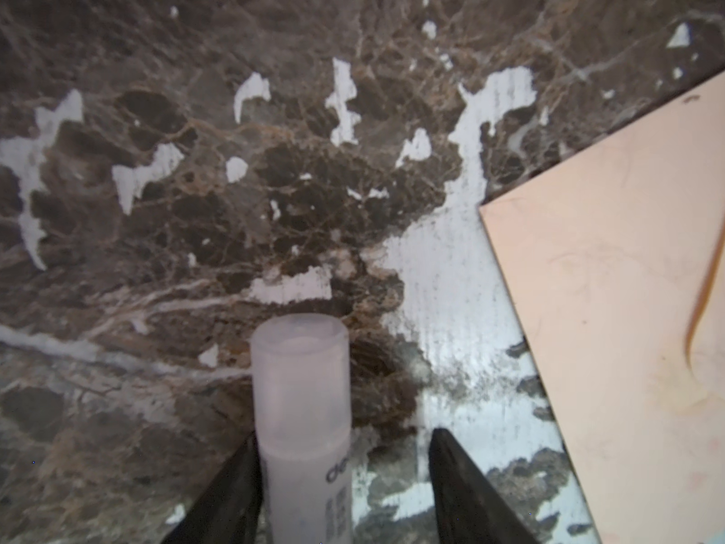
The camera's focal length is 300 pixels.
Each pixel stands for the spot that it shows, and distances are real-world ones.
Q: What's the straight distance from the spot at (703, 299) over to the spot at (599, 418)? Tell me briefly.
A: ~5.3 centimetres
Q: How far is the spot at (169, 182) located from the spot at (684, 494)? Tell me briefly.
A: Just about 21.4 centimetres.
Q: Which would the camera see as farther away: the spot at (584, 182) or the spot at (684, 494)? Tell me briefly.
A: Farther: the spot at (684, 494)
